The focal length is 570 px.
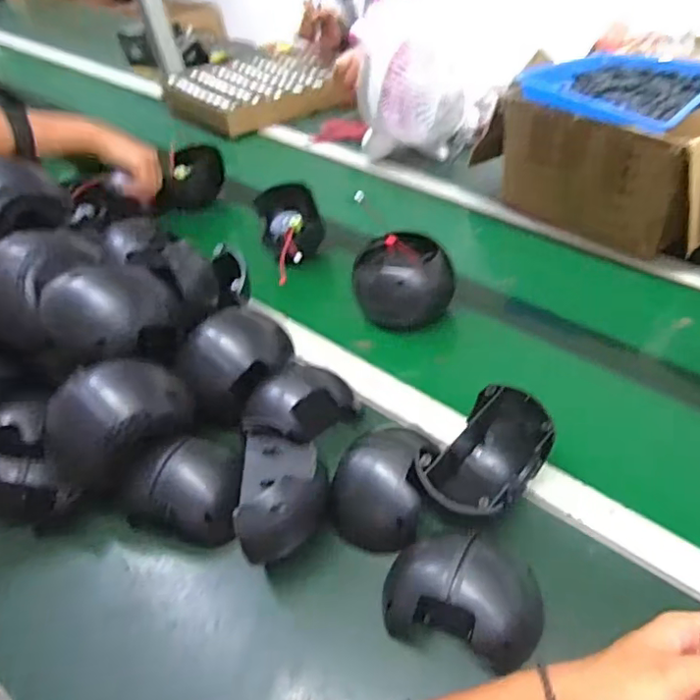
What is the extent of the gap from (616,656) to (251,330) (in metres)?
0.491

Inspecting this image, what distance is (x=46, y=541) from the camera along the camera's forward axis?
58.0 centimetres

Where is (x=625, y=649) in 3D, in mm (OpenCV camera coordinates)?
(184, 200, 328)

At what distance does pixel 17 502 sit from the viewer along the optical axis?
1.890ft

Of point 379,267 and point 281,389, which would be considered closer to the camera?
point 281,389

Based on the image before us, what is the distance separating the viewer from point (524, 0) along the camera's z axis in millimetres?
2147

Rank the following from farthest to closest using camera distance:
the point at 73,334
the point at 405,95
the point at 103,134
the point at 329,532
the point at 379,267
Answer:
the point at 405,95
the point at 103,134
the point at 379,267
the point at 73,334
the point at 329,532

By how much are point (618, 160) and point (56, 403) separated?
72.7cm

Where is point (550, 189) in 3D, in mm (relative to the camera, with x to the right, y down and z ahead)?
(333, -256, 902)

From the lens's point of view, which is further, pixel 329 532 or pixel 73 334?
pixel 73 334

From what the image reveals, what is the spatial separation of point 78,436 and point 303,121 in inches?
44.42

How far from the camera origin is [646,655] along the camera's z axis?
0.321 m

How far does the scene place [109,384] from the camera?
1.915 ft

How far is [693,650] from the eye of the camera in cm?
33.0

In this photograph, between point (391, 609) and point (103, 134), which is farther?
point (103, 134)

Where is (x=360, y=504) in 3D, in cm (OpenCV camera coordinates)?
(1.4, 14.1, 50.3)

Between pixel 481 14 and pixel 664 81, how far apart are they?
1.528 meters

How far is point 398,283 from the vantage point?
715 mm

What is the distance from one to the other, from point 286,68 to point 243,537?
4.370 ft

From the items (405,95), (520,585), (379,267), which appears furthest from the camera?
(405,95)

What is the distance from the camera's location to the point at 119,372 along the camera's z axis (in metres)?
0.593

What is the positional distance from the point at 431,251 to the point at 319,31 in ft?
3.209

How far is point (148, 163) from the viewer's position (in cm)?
94.6
